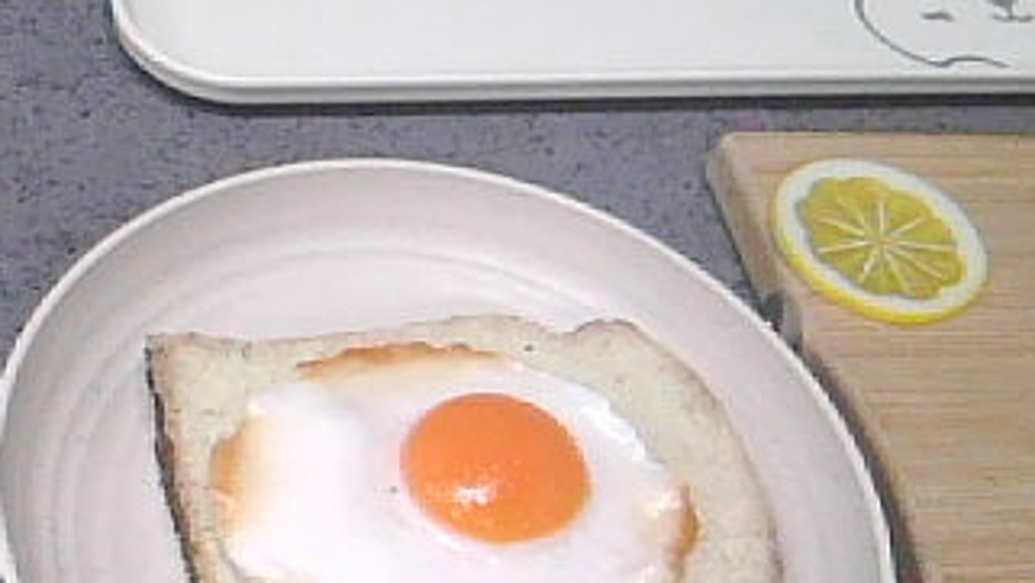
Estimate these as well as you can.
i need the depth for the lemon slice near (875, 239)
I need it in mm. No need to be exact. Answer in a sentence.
The camera depth at the lemon slice near (875, 239) is 435 mm.
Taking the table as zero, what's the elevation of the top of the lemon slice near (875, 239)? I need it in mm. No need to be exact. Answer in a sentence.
The top of the lemon slice near (875, 239) is 17 mm above the table.
